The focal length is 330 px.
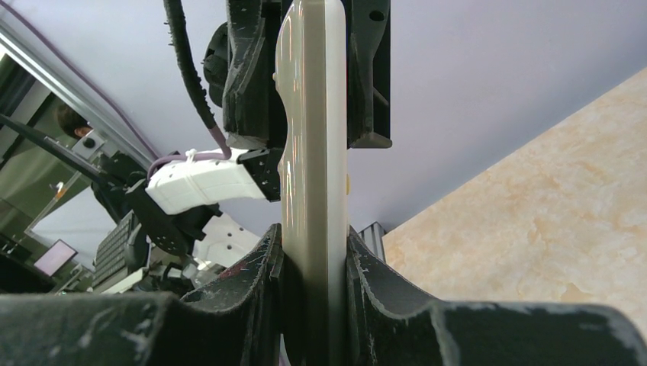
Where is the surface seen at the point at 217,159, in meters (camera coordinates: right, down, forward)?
(-0.116, -0.028, 0.362)

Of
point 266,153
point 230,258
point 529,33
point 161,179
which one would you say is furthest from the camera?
point 529,33

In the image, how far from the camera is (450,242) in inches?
23.32

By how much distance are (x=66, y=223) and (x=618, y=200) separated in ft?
13.20

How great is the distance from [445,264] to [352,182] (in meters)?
0.28

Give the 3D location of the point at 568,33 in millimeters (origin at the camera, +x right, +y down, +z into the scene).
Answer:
(451, -280, 600)

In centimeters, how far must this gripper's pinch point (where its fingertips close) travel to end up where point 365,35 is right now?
9.7

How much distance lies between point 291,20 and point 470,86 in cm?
64.7

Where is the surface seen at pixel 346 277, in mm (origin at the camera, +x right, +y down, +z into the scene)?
(7, 28, 102)

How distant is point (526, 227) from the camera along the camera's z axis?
50.2cm

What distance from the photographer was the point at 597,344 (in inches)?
1.22

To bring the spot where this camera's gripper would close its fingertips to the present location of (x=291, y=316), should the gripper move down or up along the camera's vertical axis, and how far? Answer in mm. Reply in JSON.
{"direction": "down", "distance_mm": 21}

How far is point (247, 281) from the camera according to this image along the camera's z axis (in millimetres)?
83

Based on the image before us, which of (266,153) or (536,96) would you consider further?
(536,96)

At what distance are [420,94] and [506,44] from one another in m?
0.18

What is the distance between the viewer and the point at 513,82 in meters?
0.65

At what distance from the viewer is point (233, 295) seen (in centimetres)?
7.3

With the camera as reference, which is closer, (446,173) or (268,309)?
(268,309)

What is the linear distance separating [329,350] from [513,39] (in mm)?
698

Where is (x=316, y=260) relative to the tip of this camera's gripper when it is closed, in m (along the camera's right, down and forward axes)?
(0.002, 0.002, -0.049)

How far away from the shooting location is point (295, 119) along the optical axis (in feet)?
0.33

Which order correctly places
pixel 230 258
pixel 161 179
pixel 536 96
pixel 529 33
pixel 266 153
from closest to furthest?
1. pixel 266 153
2. pixel 161 179
3. pixel 230 258
4. pixel 529 33
5. pixel 536 96

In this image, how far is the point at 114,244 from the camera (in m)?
0.80

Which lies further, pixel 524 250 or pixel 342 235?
pixel 524 250

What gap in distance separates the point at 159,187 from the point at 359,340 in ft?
1.29

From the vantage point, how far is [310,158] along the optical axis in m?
0.10

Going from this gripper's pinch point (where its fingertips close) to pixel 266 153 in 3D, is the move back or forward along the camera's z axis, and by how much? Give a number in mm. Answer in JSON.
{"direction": "forward", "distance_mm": 155}
